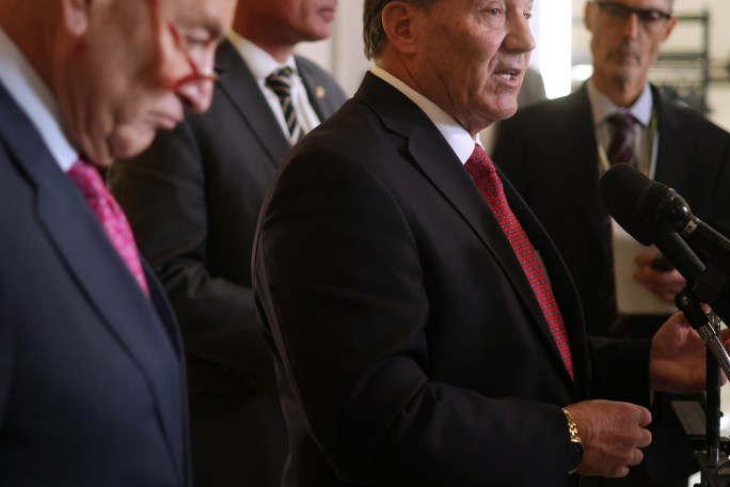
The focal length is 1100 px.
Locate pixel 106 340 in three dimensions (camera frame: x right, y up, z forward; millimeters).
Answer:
(-248, -93, 1048)

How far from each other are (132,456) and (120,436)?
0.03 m

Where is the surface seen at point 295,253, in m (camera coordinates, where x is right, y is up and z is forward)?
(-0.10, -0.01, 1.57)

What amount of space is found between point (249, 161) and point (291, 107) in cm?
29

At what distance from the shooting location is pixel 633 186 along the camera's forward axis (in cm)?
157

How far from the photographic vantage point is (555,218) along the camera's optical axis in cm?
272

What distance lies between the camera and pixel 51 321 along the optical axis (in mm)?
992

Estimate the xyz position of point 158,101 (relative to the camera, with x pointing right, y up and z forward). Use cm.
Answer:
(-21, 14, 110)

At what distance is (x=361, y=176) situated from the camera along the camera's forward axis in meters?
1.59

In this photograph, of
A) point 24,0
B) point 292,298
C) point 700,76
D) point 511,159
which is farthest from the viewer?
point 700,76

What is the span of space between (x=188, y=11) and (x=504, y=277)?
2.53 ft

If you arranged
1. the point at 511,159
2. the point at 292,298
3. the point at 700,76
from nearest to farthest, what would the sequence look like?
1. the point at 292,298
2. the point at 511,159
3. the point at 700,76

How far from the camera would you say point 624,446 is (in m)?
1.62

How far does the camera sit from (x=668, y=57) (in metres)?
7.88

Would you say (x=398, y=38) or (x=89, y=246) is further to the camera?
(x=398, y=38)

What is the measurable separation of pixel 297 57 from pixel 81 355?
1.93 metres

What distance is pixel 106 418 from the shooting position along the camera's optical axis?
3.41ft

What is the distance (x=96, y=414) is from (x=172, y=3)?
40 cm

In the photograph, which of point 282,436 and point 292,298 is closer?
point 292,298

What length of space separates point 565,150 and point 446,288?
4.13 ft

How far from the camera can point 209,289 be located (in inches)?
87.2

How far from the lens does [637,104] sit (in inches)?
114

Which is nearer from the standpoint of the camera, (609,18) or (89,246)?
(89,246)
